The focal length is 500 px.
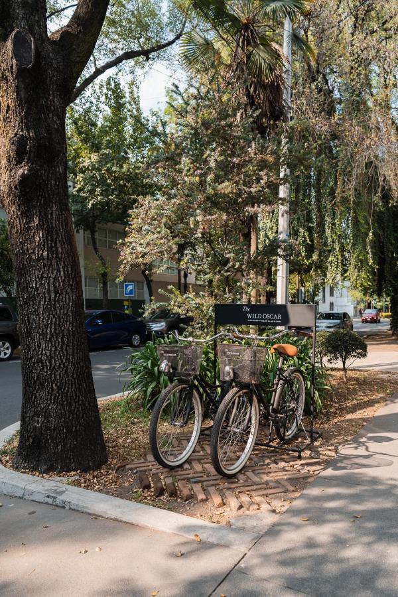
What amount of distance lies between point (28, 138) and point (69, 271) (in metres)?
1.26

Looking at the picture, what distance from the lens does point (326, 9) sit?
1324 centimetres

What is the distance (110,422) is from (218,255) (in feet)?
9.62

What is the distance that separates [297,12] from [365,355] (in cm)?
702

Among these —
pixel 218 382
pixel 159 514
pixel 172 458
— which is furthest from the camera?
pixel 218 382

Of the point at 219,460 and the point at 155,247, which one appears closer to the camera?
the point at 219,460

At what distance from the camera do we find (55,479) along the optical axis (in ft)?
14.6

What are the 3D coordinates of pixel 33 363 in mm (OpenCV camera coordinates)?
(-1544, 603, 4680)

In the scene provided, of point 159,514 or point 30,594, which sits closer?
point 30,594

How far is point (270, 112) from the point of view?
419 inches

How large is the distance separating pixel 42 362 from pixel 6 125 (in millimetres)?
2202

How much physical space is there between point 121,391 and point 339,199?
339 inches

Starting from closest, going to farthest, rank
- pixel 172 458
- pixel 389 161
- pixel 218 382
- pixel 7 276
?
pixel 172 458 → pixel 218 382 → pixel 389 161 → pixel 7 276

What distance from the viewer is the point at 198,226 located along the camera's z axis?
708 centimetres

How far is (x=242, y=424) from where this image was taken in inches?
186

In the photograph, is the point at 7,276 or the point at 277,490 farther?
the point at 7,276

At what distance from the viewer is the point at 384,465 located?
15.9 ft

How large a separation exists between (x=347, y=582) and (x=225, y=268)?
527 cm

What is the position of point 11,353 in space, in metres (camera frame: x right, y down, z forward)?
(-5.58, 1.63, 14.94)

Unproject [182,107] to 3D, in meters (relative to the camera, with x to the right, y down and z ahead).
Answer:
(-0.26, -2.96, 7.79)

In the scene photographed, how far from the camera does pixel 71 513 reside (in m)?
3.91

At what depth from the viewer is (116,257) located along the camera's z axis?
32938 mm

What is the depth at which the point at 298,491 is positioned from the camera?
425 centimetres
